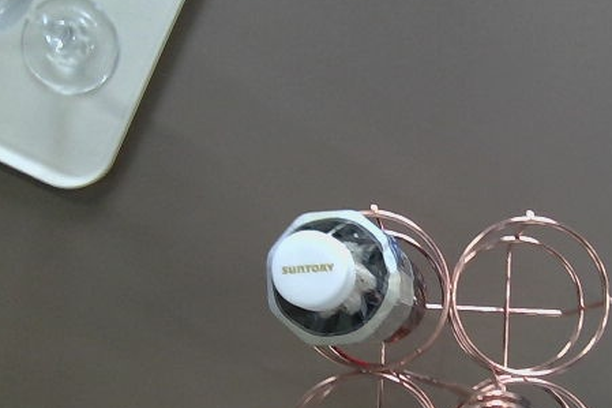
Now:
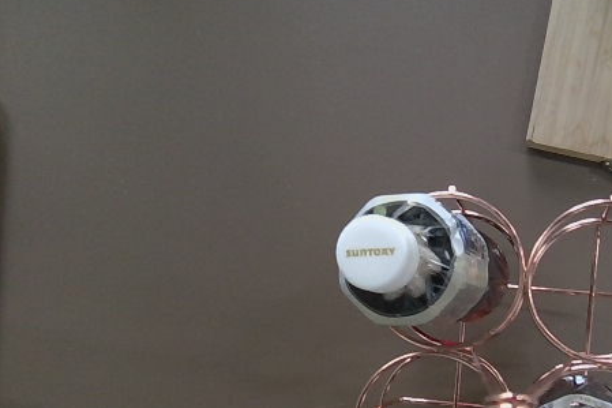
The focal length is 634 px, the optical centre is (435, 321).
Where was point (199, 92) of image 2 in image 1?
out of view
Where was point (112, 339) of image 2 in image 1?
[208, 77]
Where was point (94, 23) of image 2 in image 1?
out of view
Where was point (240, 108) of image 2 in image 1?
out of view
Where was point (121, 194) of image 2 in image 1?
out of view
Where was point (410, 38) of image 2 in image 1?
out of view
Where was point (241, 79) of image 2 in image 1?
out of view
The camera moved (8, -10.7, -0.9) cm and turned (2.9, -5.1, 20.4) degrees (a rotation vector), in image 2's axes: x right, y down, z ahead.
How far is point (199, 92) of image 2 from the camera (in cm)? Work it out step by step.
Same point in image 1: out of view, so can't triangulate
Estimated depth ≈ 49.0 cm
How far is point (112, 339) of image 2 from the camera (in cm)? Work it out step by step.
Same point in image 1: (208, 77)
Lens distortion: small
Corrected for the turn = (208, 77) rotated by (-2.9, 5.1, -20.4) degrees = (210, 199)
Parallax in y = 199 - 339 = -140 px
Pixels from centre = 199 - 321 = -122 px
Depth = (focal length × move down - pixels from centre × move ahead) / parallax = (634 × (-10.7) - (-122) × (-0.9)) / (-140) = (-6783.8 - 109.8) / (-140) = -6893.6 / (-140) = 49.2 cm
